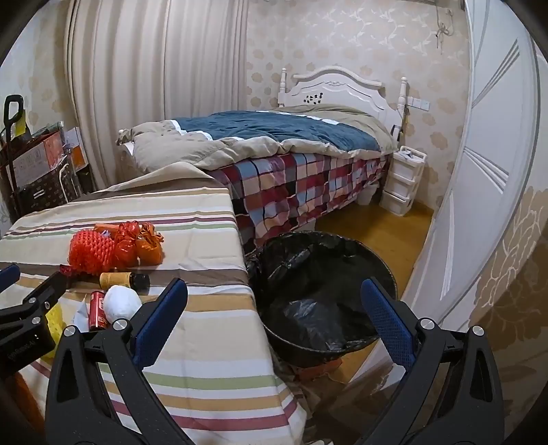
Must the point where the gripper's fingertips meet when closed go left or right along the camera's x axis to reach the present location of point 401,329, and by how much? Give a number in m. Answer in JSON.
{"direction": "right", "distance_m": 0.048}

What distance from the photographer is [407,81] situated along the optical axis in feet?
4.503

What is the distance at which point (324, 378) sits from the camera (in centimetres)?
62.3

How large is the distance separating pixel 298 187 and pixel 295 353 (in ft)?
2.302

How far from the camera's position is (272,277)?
0.404 metres

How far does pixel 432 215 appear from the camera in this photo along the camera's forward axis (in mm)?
1691

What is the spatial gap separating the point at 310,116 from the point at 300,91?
73.2 cm

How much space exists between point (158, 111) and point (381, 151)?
200.4 cm

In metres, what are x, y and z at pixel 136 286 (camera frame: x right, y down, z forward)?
(-0.165, 0.078, 0.204)

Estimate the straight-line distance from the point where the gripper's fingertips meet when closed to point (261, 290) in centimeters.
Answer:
26.1

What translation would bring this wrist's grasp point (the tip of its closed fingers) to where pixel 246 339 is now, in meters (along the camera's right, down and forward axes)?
(-0.029, 0.079, 0.053)

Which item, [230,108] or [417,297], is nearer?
[417,297]

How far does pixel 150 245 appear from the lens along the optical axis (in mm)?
244

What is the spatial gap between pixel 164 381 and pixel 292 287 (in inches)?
12.98

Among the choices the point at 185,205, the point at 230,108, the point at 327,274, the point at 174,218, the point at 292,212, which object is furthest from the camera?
the point at 230,108

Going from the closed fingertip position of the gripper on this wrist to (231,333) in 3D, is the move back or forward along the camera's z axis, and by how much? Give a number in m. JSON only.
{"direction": "forward", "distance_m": 0.057}

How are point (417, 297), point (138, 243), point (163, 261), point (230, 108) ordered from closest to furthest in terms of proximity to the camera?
point (138, 243) < point (163, 261) < point (417, 297) < point (230, 108)

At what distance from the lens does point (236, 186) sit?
64.5 cm

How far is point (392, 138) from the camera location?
5.127 feet

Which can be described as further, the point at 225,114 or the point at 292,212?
the point at 225,114

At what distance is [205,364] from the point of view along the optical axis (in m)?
0.154

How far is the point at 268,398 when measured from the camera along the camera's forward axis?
132 millimetres

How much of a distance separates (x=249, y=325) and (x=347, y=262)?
0.969 ft

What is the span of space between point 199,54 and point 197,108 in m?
0.635

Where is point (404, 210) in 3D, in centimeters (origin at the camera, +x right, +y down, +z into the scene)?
(116.1, -10.0, 163.8)

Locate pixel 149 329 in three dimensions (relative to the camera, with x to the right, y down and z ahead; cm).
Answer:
(-4.8, 4.2, 6.3)

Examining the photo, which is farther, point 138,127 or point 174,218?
point 138,127
